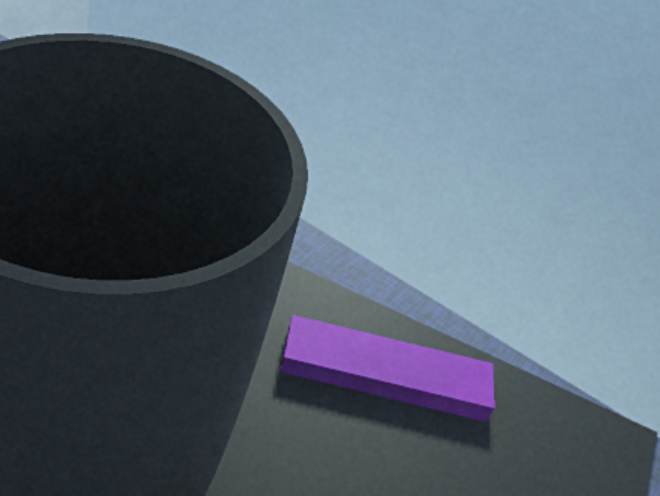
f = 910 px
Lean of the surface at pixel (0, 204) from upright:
2°
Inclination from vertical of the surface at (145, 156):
1°
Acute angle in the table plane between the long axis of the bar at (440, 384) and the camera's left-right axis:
6°
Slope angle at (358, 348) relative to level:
0°
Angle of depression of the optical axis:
41°
